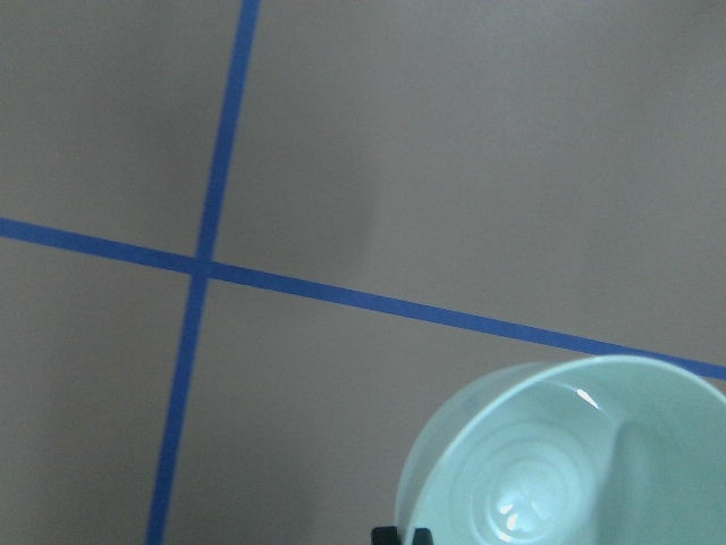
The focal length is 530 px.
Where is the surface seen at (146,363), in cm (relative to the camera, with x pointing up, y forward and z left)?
(-5.1, 30.4, 12.5)

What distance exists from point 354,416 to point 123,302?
15.3cm

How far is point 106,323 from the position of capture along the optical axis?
29.8 centimetres

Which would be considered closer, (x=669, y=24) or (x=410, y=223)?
(x=410, y=223)

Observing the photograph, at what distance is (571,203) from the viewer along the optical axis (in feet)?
1.143

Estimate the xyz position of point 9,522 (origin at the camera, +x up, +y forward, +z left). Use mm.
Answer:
(-140, 296, 200)

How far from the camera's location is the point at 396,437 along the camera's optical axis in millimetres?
338

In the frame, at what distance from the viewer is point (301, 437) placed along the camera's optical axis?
32.5 cm

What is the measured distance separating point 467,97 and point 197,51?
16.1 cm

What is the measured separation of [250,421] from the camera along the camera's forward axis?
318 mm

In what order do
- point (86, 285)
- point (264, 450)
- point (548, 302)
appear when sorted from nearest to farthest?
point (86, 285) < point (264, 450) < point (548, 302)

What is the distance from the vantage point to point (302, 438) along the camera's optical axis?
32.5 centimetres

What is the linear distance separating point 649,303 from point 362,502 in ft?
0.780

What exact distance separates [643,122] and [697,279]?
118mm

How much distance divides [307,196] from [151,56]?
114mm

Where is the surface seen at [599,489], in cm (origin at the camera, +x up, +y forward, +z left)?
(-8.4, 20.6, -9.2)

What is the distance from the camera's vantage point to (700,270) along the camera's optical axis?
14.71 inches

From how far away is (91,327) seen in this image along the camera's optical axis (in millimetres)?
296

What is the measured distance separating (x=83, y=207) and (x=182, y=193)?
53mm

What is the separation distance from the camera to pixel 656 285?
1.205ft

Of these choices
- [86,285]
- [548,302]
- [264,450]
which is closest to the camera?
[86,285]

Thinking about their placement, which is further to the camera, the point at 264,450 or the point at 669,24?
the point at 669,24

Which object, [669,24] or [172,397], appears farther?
[669,24]
